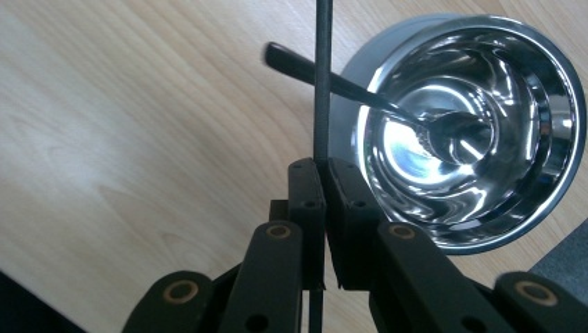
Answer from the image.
[request] Find the depth of the bowl at x=513, y=83. Roughly is fine.
[reply] 7 inches.
[request] Where along the depth axis is pixel x=56, y=163, counting from the camera? Roughly is fine.
[reply] About 8 inches from the camera.
[request] What is the distance between the bowl at x=513, y=83 and pixel x=298, y=71, measured point to point? Roughly is fine.
[reply] I'd say 6 inches.
[request] How far is pixel x=56, y=163 located from pixel x=493, y=136? Roughly is fine.
[reply] I'd say 12 inches.
[request] How far is pixel x=85, y=163 from pixel x=74, y=300? Roughly is fine.
[reply] Around 4 inches, point to point.
[request] Which is at a greater distance from the camera, pixel x=493, y=136 or pixel x=298, y=71?
[reply] It would be pixel x=493, y=136.
[request] At what distance from the camera does pixel x=118, y=300 appear? Roughly is fine.
[reply] About 9 inches.
